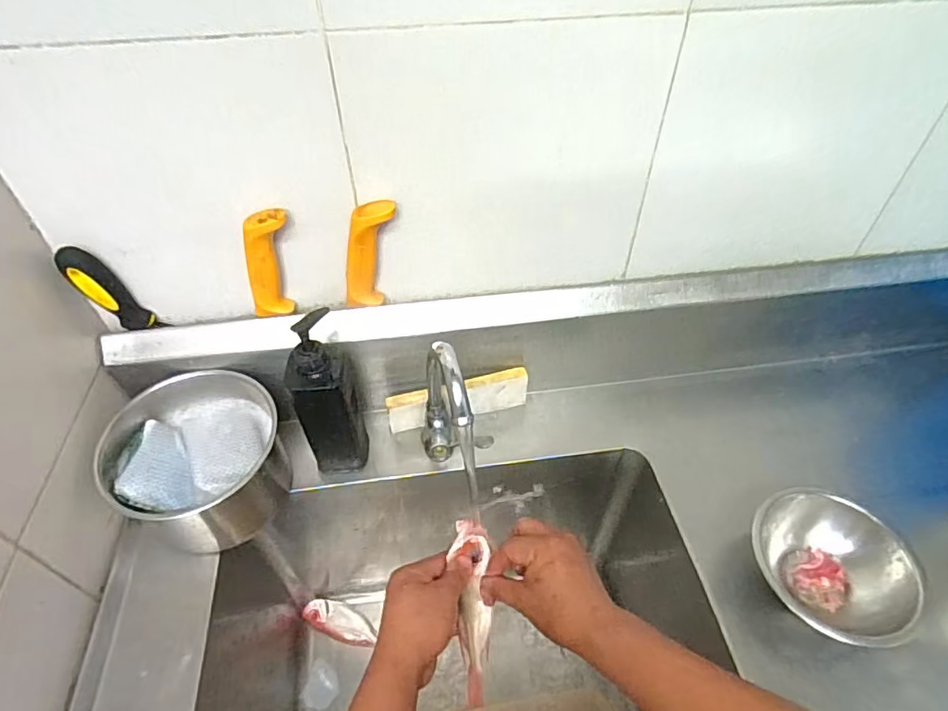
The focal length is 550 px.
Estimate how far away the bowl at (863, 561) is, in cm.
55.9
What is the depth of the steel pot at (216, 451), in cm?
62.1
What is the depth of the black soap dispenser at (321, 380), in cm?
60.5
